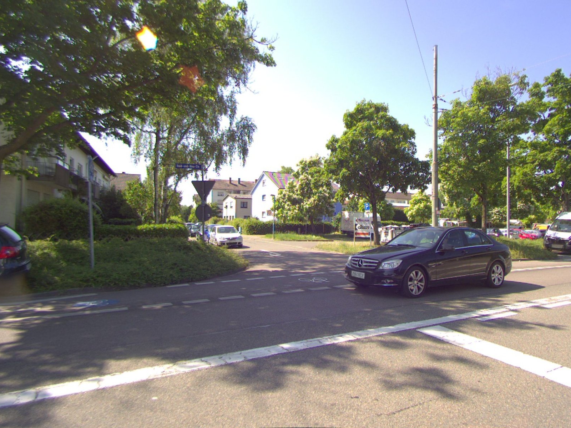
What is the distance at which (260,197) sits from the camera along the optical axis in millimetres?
62247

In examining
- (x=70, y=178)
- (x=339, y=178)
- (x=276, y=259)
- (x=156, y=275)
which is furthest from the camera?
(x=339, y=178)

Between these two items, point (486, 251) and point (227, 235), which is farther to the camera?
point (227, 235)

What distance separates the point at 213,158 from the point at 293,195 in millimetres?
21305

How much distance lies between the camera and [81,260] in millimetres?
9558

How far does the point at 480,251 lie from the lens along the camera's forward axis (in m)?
7.90

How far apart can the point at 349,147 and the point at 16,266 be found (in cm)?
1921

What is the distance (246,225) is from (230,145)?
97.1 feet

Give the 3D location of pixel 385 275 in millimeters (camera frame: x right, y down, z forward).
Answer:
(2215, 1313, 7679)

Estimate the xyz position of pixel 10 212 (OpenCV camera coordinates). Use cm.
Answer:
(-1131, -6, 1507)

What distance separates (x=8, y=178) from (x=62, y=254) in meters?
7.94

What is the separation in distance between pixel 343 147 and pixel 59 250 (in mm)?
16197

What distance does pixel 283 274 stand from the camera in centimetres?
1034

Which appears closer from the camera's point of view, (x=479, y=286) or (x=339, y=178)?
(x=479, y=286)

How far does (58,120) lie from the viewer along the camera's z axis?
13066mm

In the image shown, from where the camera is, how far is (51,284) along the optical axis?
799 cm

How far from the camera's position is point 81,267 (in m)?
8.50

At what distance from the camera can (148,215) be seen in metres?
21.2

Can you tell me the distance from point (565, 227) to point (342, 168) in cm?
1377

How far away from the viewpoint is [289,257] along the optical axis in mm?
15608

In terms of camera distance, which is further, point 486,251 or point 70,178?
point 70,178

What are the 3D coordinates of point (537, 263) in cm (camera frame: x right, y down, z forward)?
(1020, 190, 1369)

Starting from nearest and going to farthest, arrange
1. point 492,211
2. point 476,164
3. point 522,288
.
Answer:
point 522,288, point 476,164, point 492,211
